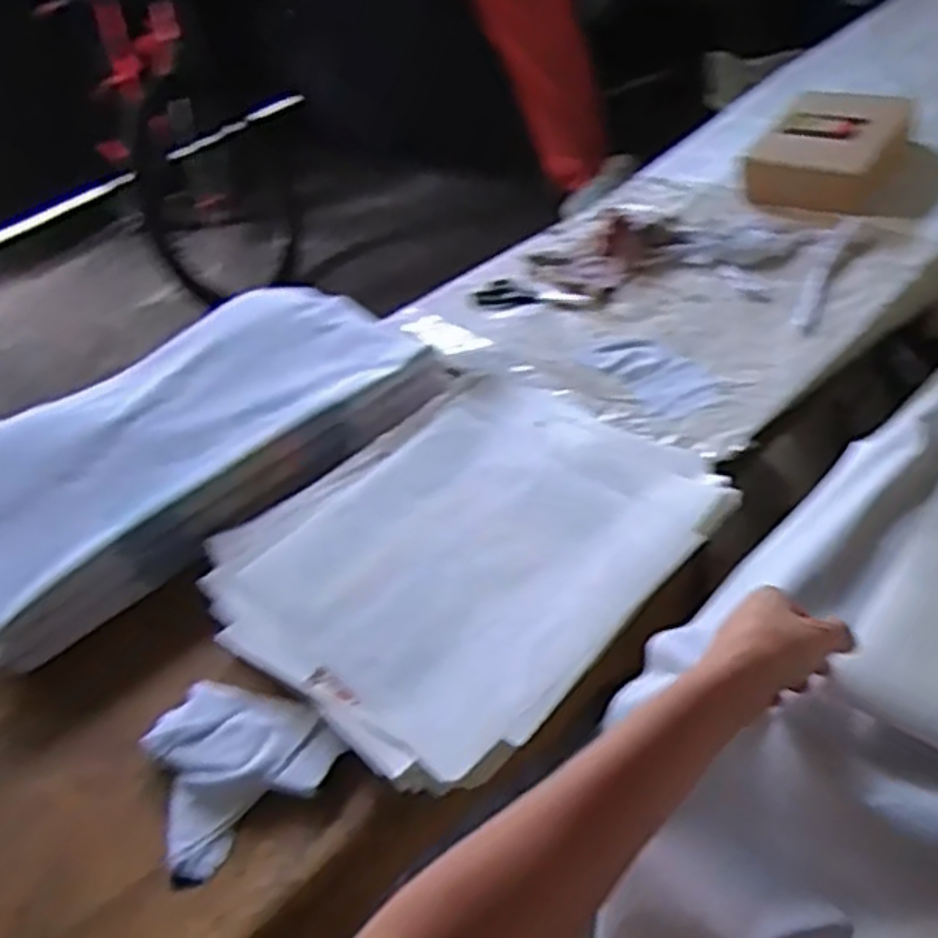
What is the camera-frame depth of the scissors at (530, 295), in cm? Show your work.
Opposite edges: (471, 297), (594, 297)
True size across the view ≈ 18.7 cm
Size in the image = 594 - 471 = 123 px
Focal length ≈ 910 px
Depth = focal length × true size / size in the image = 910 × 18.7 / 123 = 138.3 cm
